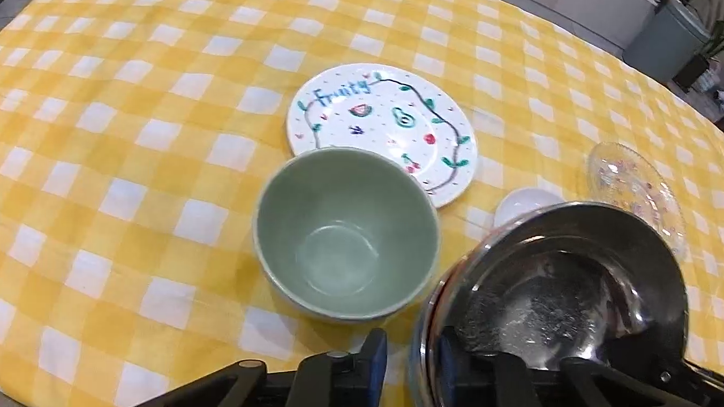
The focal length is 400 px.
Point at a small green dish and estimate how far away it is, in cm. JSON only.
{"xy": [344, 225], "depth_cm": 24.9}
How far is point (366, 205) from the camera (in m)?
0.241
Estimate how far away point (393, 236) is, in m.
0.242
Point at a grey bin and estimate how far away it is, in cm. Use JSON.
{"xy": [675, 35], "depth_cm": 126.2}
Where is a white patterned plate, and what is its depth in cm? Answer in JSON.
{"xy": [383, 110], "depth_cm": 30.7}
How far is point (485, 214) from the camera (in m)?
0.300
